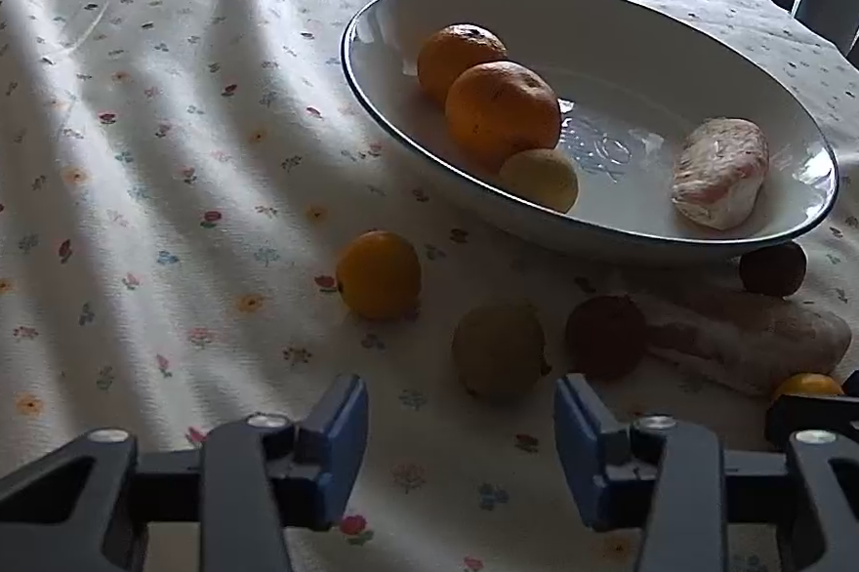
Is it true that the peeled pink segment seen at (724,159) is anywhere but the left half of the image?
Yes.

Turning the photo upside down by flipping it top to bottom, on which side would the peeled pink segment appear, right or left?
Right.

